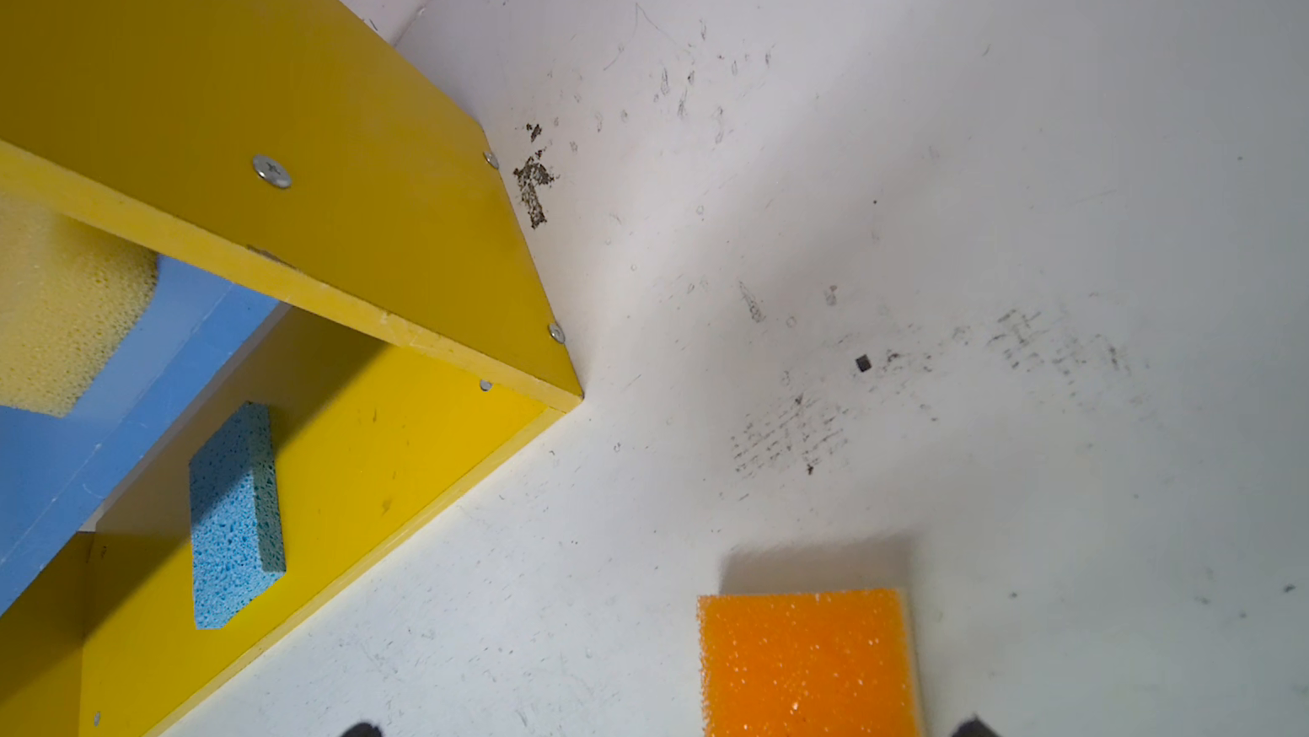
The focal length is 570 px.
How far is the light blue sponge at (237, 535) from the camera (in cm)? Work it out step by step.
Actual size ≈ 12.2 cm
Edges: (233, 414), (240, 610)
Size in pixels = √((240 − 233)² + (610 − 414)²) = 196 px
Depth = focal length × actual size / size in pixels = 570 × 12.2 / 196 = 35.5 cm
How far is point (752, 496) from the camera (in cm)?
22.4
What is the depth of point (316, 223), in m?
0.177
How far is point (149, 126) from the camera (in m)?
0.143
